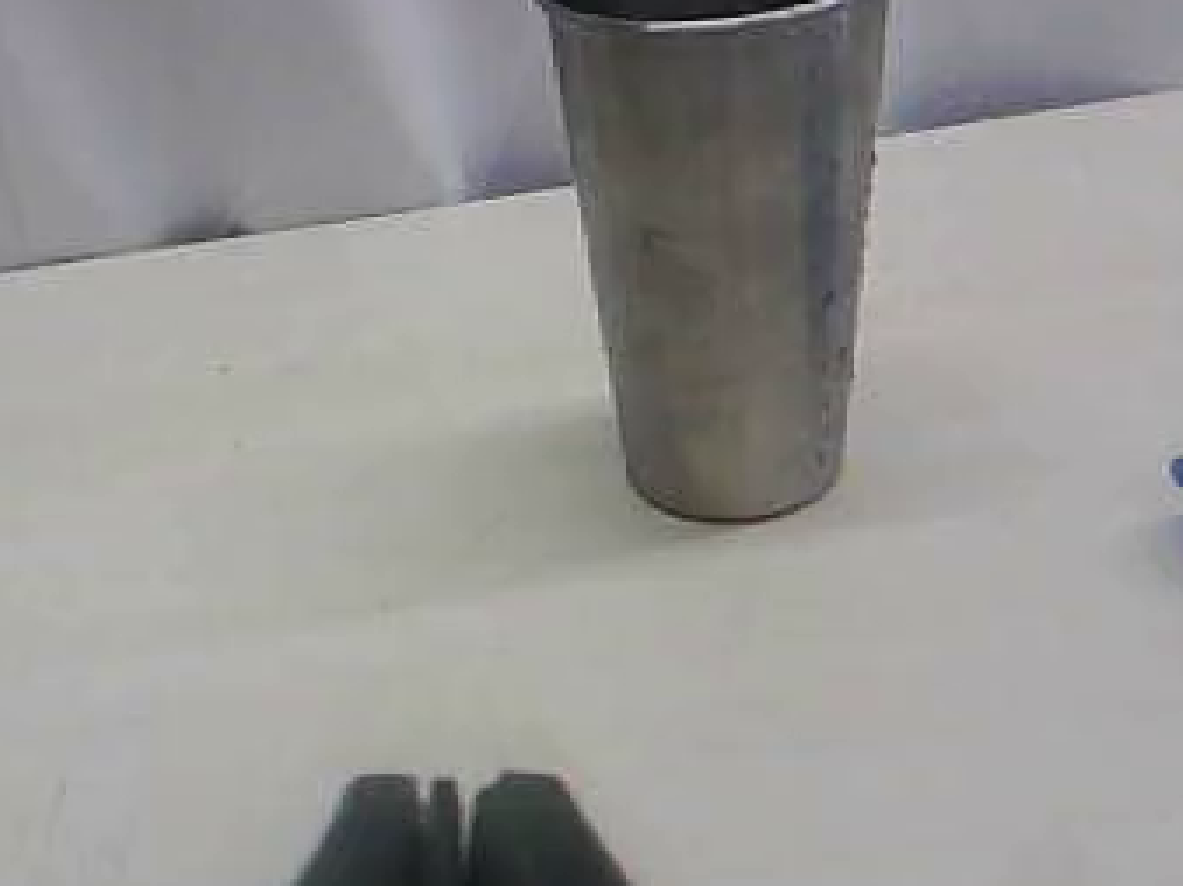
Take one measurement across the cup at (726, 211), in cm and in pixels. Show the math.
Actual size ~ 7.1 cm
Opposite edges: (579, 195), (864, 227)
Size in the image = sqrt((864 - 579)**2 + (227 - 195)**2) = 287 px
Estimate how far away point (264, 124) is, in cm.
65.1
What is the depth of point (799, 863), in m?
0.361
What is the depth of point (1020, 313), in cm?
53.9
